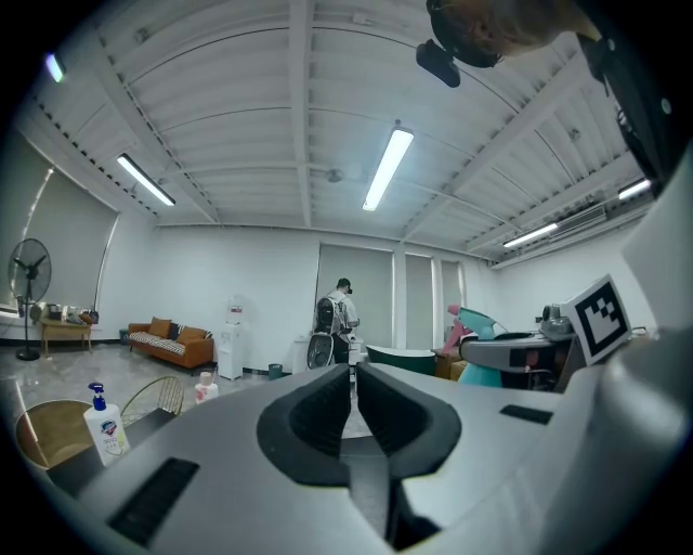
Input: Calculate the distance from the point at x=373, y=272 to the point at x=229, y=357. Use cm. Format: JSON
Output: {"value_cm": 285.7}
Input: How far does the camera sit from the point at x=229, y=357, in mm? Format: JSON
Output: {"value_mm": 1970}
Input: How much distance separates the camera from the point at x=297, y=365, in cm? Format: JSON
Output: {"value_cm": 208.4}
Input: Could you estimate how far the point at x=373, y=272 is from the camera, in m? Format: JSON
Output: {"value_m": 3.178}
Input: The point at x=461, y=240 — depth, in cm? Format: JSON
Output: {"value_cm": 324.4}
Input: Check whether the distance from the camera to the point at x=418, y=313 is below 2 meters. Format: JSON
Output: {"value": false}
